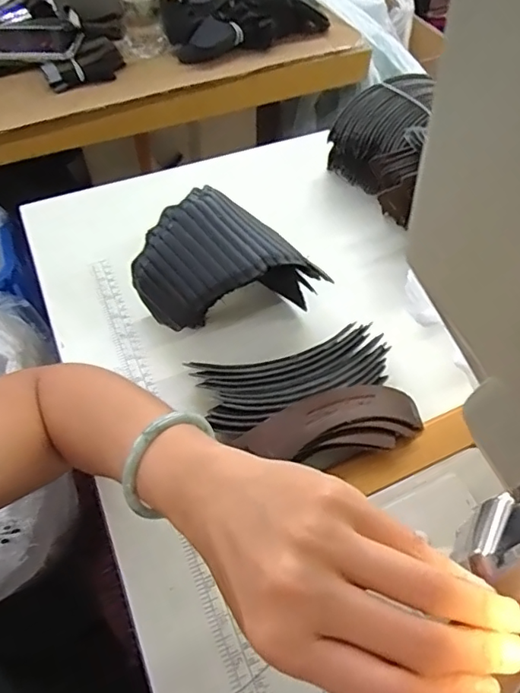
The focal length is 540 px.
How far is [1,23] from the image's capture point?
0.770 m

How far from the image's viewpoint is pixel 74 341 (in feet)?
1.580

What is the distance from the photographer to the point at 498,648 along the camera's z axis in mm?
188

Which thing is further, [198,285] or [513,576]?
[198,285]

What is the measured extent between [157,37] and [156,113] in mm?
115

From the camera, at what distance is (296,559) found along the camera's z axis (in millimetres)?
180

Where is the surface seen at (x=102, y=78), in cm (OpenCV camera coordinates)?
(-19.8, -33.6, 67.5)

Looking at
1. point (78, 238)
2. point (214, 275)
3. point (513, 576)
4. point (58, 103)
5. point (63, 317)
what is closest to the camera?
point (513, 576)

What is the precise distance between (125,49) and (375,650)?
767 mm

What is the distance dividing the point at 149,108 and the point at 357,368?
0.454 metres

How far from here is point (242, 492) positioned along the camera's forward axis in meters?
0.222

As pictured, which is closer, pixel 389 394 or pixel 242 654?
pixel 242 654

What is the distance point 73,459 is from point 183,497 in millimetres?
140

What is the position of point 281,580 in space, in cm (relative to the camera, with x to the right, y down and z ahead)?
(0.7, 7.8, 17.9)

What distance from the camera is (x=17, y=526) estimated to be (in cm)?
45.9

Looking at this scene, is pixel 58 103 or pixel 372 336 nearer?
pixel 372 336

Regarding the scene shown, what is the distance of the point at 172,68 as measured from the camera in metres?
0.702

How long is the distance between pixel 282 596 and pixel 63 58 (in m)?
0.720

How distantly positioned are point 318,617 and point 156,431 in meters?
0.138

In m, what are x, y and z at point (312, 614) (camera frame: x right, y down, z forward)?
(0.017, 0.087, 0.175)

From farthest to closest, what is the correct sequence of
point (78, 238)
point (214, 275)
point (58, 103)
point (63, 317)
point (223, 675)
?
point (58, 103)
point (78, 238)
point (63, 317)
point (214, 275)
point (223, 675)

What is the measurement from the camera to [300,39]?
75.1cm

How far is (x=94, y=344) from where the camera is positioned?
48.4 cm
